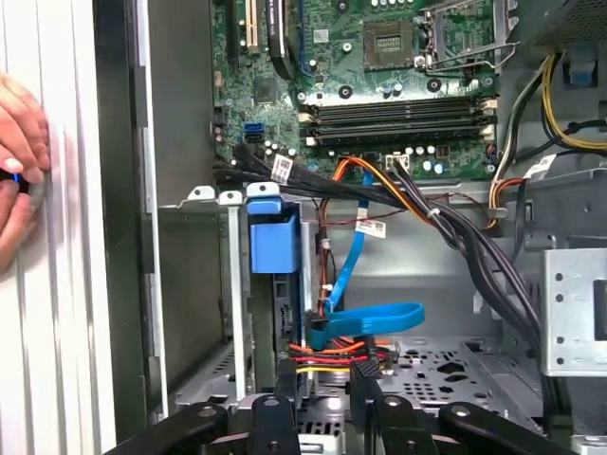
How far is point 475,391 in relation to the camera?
25.4 centimetres

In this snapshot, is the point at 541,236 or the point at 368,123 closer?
the point at 541,236

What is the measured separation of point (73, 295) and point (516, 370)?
422 mm

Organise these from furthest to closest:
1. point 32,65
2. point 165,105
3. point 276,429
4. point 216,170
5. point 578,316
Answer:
point 32,65 > point 216,170 > point 165,105 > point 578,316 > point 276,429

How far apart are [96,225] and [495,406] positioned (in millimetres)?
386

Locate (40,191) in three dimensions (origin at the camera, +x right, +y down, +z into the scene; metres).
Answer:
(-0.274, -0.042, 0.391)

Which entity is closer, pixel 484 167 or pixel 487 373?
pixel 487 373

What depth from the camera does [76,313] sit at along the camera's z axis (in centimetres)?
39.5

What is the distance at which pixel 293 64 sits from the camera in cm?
30.7

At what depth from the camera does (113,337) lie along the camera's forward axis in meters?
0.196

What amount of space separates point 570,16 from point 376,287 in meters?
0.243

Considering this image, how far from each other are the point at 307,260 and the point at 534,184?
0.159 meters

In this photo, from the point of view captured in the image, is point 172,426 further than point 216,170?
No

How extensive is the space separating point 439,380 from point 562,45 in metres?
0.268

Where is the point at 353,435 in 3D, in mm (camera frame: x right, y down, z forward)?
(26, 102, 187)

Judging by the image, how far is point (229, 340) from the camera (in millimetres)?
360

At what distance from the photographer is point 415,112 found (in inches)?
12.44

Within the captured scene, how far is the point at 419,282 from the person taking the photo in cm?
34.4

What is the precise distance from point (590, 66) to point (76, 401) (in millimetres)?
585

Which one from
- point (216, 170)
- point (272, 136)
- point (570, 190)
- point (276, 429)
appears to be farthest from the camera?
point (272, 136)

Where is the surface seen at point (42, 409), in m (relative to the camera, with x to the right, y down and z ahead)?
(-0.280, 0.192, 0.403)

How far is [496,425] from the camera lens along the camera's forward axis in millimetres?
101

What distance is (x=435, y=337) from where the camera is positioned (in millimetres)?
344
